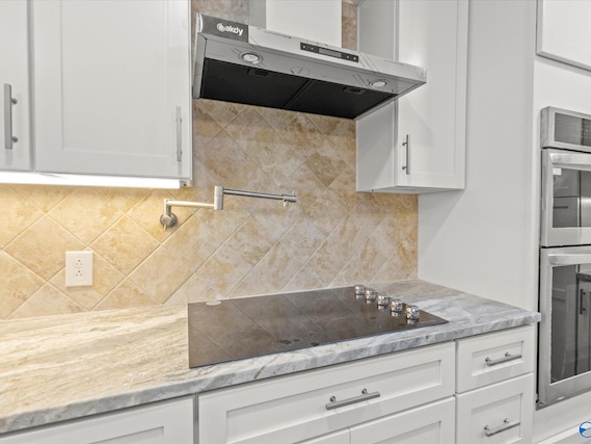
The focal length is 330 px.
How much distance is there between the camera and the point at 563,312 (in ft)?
4.12

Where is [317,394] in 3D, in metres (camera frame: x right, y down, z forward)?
(0.06, 0.46, 0.89)

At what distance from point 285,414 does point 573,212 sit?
130 cm

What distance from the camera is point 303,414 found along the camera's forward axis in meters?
0.88

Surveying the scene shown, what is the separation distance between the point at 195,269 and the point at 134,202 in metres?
0.35

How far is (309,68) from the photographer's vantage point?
3.48ft

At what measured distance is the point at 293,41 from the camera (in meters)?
0.97

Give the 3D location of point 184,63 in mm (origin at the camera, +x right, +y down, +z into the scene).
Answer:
(-341, -486, 1039)

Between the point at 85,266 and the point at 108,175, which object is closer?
the point at 108,175

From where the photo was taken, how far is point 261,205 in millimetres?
1485

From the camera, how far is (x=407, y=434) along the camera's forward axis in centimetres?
101

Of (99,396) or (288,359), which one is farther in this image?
(288,359)

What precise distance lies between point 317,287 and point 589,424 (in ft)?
4.27

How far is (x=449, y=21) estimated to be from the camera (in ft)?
4.64

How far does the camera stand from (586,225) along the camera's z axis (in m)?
1.27

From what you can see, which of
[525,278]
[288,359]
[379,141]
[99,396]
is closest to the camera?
[99,396]

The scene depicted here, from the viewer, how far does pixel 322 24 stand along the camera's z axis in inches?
49.0

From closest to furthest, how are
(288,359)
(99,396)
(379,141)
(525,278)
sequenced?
(99,396) → (288,359) → (525,278) → (379,141)

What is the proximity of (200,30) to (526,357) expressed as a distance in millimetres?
1517

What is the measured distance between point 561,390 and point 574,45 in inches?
53.2

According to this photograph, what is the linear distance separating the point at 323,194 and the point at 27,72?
1111 millimetres

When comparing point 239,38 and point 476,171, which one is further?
point 476,171

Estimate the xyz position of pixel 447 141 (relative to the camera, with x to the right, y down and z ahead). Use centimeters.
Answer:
(67, -35, 143)
